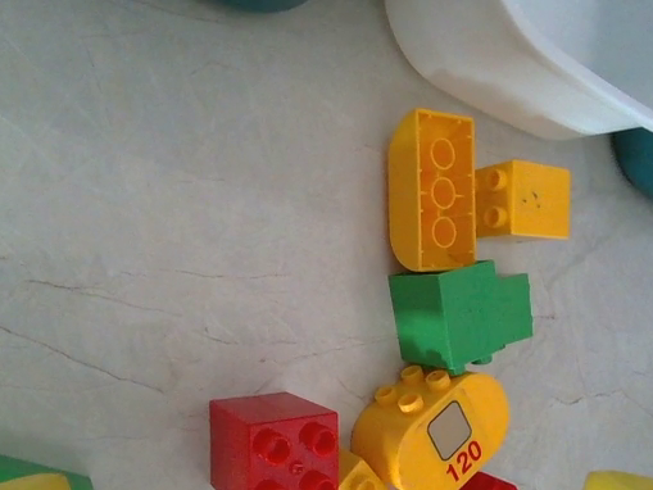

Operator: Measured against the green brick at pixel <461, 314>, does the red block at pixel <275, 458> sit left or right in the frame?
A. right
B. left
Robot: B. left
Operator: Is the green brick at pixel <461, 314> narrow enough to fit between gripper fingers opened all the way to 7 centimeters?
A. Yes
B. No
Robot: A. Yes
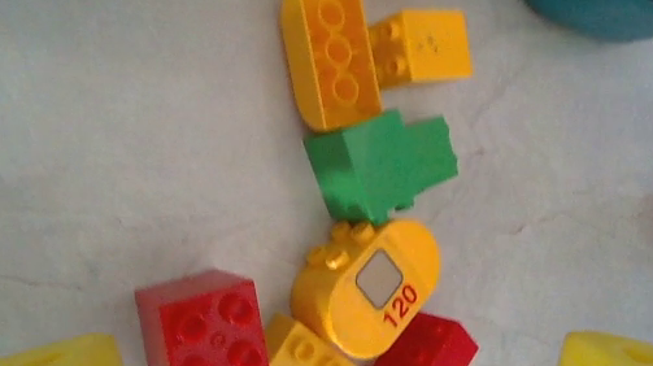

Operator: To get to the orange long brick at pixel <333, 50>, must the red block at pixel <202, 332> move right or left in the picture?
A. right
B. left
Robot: A. right
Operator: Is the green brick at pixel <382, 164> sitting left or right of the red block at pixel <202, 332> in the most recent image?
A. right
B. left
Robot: A. right
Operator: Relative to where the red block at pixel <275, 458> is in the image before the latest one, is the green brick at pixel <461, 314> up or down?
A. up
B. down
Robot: A. up
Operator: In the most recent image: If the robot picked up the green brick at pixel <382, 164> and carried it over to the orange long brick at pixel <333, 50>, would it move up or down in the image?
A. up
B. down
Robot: A. up
